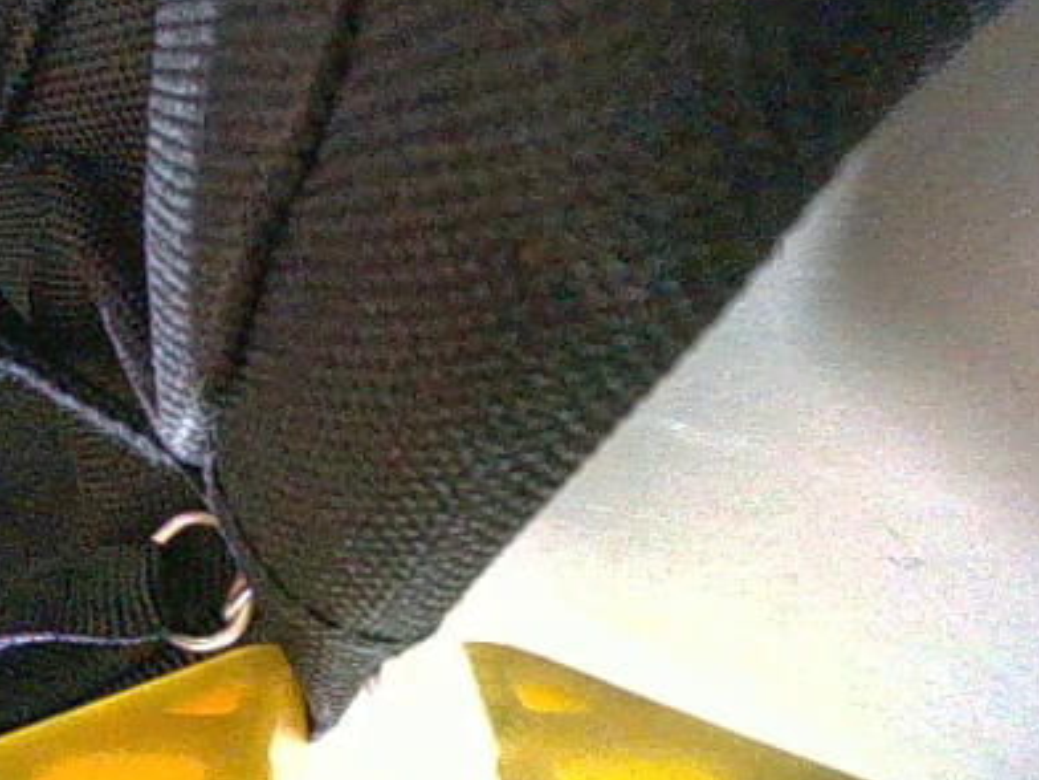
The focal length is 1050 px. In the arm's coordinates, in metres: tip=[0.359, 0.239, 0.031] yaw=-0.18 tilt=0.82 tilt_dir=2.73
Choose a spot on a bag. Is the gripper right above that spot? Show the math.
Bag: pixel (104, 112)
Where the gripper would land: (514, 617)
Gap right in the image: about -0.021 m
Gap up in the image: about 0.051 m
Image right, in the arm's axes = (cos(yaw), sin(yaw)) = (cos(-0.18), sin(-0.18)) = (0.984, -0.179)
Image up, in the arm's axes = (-sin(yaw), cos(yaw)) = (0.179, 0.984)
Move = gap right * image right + gap up * image up = -0.021 * (0.984, -0.179) + 0.051 * (0.179, 0.984) = (-0.012, 0.054) m
New position = tip + move = (0.359, 0.239) + (-0.012, 0.054) = (0.347, 0.293) m
Distance to move = sqrt((-0.012)^2 + 0.054^2) = 0.055 m
Lined up (within 0.02 m)? 0.055 >= 0.02, so no
